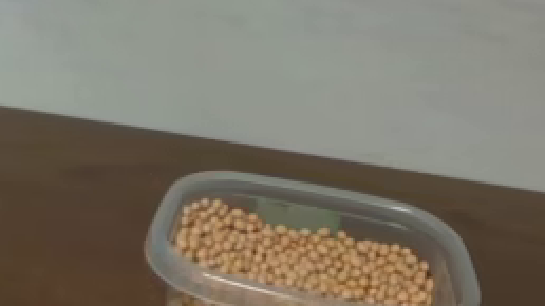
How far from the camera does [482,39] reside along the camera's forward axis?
59.6cm

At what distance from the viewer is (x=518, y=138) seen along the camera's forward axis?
2.062ft

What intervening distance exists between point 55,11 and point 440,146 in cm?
35.3

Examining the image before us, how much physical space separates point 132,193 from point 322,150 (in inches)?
7.69

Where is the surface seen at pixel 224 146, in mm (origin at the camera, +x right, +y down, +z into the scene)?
(-45, -5, 617)

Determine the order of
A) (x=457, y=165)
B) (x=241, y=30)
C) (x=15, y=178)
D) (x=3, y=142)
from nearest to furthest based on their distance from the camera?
(x=15, y=178), (x=3, y=142), (x=241, y=30), (x=457, y=165)

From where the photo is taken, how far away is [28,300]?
0.371 meters

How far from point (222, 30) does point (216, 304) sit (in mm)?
332

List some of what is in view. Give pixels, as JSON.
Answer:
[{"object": "tub", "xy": [311, 292]}]

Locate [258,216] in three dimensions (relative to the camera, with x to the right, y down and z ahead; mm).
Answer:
(-9, 37, 398)

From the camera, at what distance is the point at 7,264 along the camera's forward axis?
1.306 ft

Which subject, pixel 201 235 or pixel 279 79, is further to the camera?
pixel 279 79

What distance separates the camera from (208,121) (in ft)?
2.041

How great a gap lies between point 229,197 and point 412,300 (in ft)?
0.369

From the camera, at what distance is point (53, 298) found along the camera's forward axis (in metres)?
0.378

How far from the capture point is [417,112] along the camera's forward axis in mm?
620

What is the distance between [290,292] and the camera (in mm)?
306

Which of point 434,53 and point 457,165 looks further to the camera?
point 457,165
